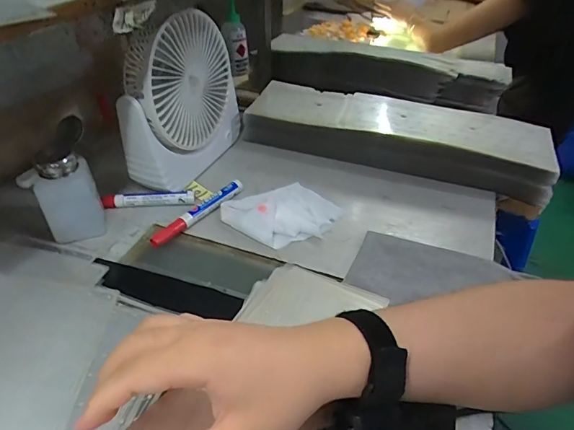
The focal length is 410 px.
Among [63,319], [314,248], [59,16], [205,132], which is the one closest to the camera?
[59,16]

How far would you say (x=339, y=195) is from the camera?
559 millimetres

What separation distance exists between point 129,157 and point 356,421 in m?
0.404

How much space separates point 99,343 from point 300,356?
0.211 meters

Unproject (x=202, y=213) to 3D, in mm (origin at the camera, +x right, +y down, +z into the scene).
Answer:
(-104, -2, 499)

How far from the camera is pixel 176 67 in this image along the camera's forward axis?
0.482 meters

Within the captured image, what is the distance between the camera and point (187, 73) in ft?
1.640

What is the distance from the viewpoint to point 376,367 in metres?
0.255

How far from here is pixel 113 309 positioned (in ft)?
1.265

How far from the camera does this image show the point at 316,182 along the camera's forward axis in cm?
58.6

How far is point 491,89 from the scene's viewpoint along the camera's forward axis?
2.280 ft

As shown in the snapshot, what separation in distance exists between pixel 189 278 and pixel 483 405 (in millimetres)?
287

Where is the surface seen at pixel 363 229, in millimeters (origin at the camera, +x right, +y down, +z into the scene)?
(92, 17, 491)

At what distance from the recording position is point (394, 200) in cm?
54.0

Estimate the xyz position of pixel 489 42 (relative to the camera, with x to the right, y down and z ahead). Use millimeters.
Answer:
(604, -514, 1212)

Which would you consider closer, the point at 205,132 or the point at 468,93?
the point at 205,132

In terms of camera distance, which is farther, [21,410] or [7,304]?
[7,304]

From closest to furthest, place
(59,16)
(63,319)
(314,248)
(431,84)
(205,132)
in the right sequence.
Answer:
(59,16), (63,319), (314,248), (205,132), (431,84)

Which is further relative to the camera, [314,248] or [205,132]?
[205,132]

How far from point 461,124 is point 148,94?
16.51 inches

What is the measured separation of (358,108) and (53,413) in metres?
0.525

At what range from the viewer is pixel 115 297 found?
0.397 metres

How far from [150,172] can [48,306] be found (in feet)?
0.648
